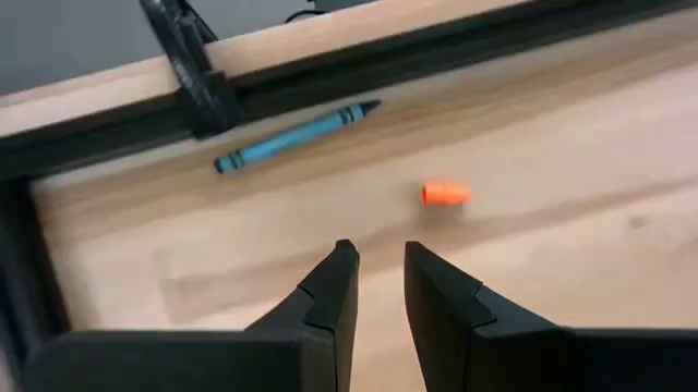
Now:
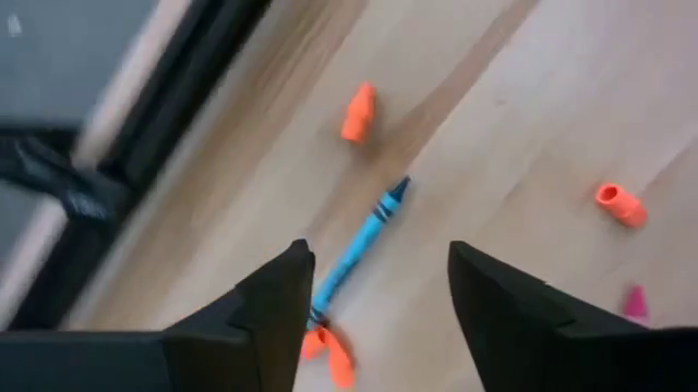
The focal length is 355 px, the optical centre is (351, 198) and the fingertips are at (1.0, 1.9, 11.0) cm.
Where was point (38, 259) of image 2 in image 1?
[104, 109]
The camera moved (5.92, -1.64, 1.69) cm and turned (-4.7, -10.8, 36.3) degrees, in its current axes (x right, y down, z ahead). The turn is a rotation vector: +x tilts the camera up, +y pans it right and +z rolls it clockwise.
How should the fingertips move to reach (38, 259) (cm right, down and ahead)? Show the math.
In image 1: (104, 109)
Lens distortion: small
Without the rotation = (104, 109) rotated by (4.7, 10.8, -36.3) degrees = (176, 220)
Parallax in x = 176 - 38 = 138 px
Pixels from centre = 176 - 351 = -175 px
Depth = (focal length * move right - pixels from centre * move ahead) / parallax = (355 * 5.92 - (-175) * 1.69) / 138 = (2101.6 - (-295.75)) / 138 = 2397.35 / 138 = 17.4 cm
Right of the camera: about -15.6 cm
Down from the camera: about 3.0 cm
From the fingertips = (right, down, depth) - fingertips = (-15.6, 3.0, 17.4) - (1.0, 1.9, 11.0) = (-16.6, 1.1, 6.4) cm
Would closing now pinch that exact spot? no
